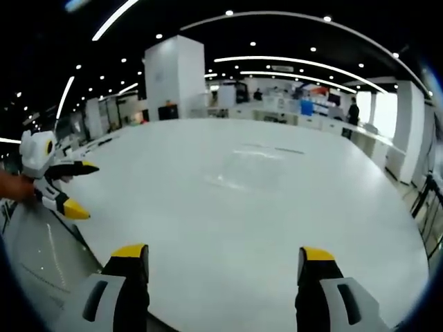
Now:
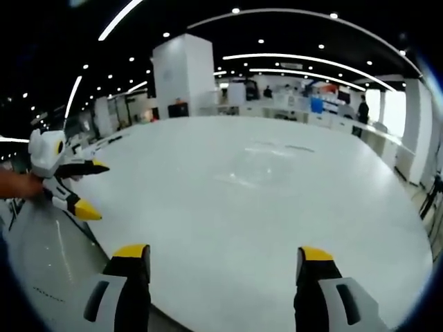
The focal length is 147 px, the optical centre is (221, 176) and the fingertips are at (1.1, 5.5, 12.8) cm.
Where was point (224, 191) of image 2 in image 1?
[214, 194]
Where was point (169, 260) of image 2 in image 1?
[163, 261]
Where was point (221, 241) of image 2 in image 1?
[212, 243]
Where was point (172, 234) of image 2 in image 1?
[163, 235]
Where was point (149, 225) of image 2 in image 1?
[139, 226]
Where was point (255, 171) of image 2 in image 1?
[245, 173]
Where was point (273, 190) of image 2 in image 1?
[263, 193]
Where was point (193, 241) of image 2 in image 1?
[185, 242]
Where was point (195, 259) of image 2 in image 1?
[188, 260]
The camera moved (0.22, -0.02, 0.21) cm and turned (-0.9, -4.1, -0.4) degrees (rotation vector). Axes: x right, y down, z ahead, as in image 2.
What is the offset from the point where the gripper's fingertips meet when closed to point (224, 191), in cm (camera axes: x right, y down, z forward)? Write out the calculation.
Match in image 1: (214, 194)
Lens distortion: small
With the camera's turn undone = (214, 194) rotated by (0.9, 4.1, 0.4) degrees = (224, 192)
Parallax in y = 192 - 191 = 1 px, too small to triangulate
Estimated depth ≈ 29.9 cm
Right of the camera ≈ 0.6 cm
Down from the camera ≈ 3.3 cm
Offset = (right, down, depth) - fingertips = (0.6, 3.3, 29.9) - (1.1, 5.5, 12.8) = (-0.5, -2.2, 17.1) cm
Would the fingertips close on that exact spot? no
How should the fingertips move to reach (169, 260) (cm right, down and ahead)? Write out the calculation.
Match in image 1: (163, 261)
Lens distortion: too large to triangulate
Estimated depth ≈ 17.0 cm
Right of the camera ≈ -7.3 cm
Down from the camera ≈ 11.7 cm
Offset = (right, down, depth) - fingertips = (-7.3, 11.7, 17.0) - (1.1, 5.5, 12.8) = (-8.4, 6.2, 4.2) cm
Would the fingertips close on that exact spot? no
